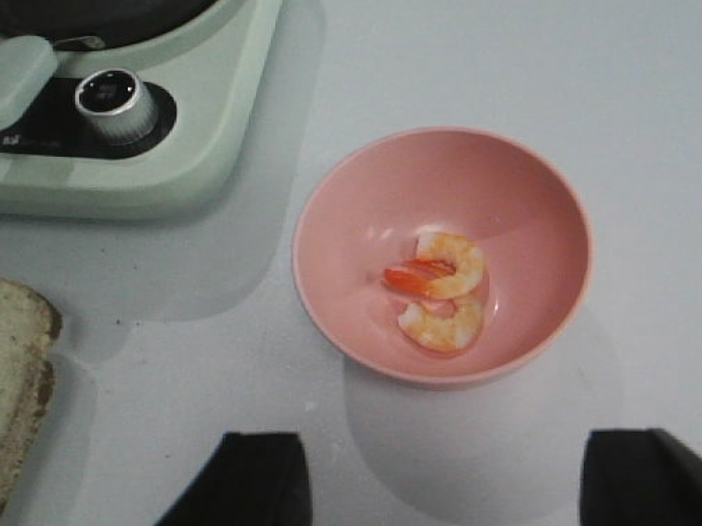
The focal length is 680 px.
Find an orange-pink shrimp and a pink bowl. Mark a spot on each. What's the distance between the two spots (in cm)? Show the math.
Orange-pink shrimp: pixel (451, 257), depth ≈ 35.3 cm
Pink bowl: pixel (469, 182), depth ≈ 35.1 cm
Offset in the image plane ≈ 3.9 cm
Depth offset = 35.3 - 35.1 = 0.2 cm
Straight-line distance = √(offset in the image plane² + depth offset²) = √(3.9² + 0.2²) = 3.9 cm
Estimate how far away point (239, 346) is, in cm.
35.1
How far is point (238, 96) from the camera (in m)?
0.361
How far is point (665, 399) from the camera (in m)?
0.329
